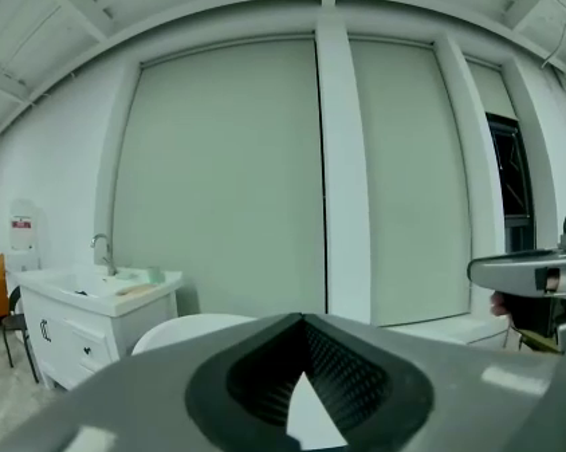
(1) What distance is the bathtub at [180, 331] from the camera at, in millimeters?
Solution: Around 757 millimeters.
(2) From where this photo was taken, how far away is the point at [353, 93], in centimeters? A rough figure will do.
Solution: Around 98 centimeters.
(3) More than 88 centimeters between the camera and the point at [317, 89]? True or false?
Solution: True.
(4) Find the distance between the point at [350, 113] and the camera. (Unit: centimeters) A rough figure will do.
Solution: Around 98 centimeters.
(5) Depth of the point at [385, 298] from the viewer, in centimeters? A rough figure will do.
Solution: Around 108 centimeters.
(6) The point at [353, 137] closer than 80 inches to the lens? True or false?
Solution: True.
